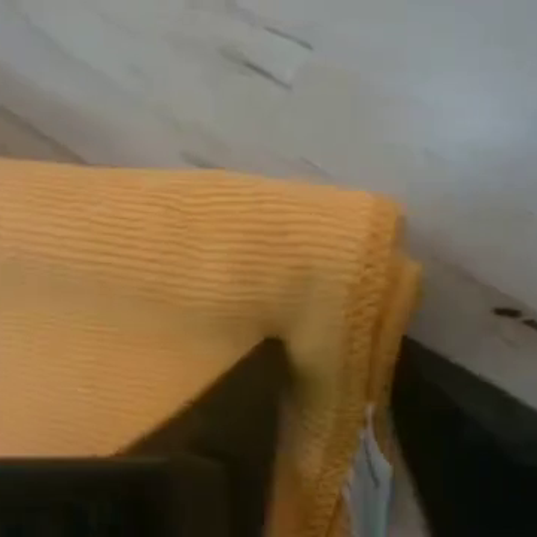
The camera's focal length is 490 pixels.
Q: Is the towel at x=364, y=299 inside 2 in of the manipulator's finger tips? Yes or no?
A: Yes.
